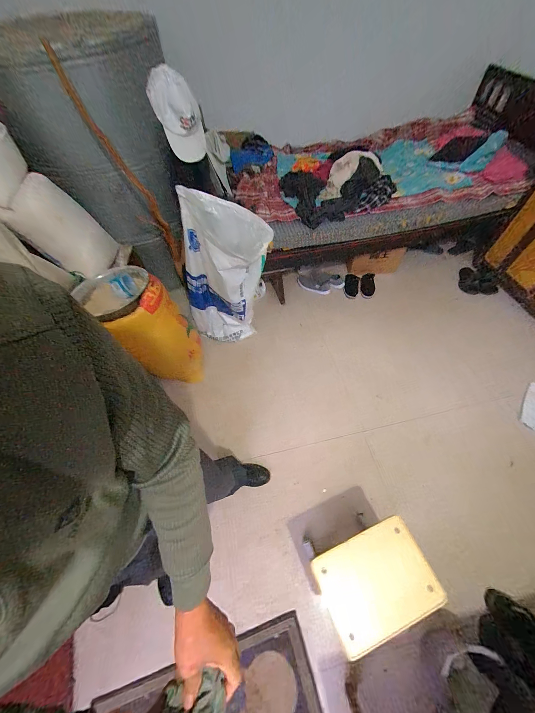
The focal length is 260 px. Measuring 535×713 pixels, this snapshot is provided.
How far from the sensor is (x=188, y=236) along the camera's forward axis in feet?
4.366

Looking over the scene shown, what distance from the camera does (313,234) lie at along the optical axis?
166.0cm

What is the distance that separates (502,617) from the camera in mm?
1004

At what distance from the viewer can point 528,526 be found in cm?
117.1

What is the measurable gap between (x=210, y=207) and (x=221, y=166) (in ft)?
2.959

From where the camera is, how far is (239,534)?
1232mm

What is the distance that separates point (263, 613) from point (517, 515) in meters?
1.222

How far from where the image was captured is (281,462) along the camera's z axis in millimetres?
1410

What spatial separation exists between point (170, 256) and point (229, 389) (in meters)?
0.895

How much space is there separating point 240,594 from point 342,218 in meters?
2.151

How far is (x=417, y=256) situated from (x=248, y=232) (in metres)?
1.571

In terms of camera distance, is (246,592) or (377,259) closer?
(246,592)

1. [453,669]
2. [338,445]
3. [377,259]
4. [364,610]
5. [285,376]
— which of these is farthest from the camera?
[377,259]

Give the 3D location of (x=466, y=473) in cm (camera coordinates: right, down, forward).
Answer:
(103.9, 61.2, 135.6)

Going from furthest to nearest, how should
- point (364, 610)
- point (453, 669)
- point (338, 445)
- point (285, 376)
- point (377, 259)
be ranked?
point (377, 259), point (285, 376), point (338, 445), point (453, 669), point (364, 610)

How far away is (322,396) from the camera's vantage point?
167.5cm

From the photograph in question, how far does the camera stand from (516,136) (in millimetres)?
1735

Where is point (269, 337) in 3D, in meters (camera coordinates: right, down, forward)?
(0.019, -0.146, 1.957)

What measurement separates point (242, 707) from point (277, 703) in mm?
124

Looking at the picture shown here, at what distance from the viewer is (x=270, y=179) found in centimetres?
228.5

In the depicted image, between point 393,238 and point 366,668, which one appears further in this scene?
point 393,238

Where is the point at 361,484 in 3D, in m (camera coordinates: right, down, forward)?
(0.470, 0.642, 1.301)

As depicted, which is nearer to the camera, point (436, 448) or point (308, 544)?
point (308, 544)
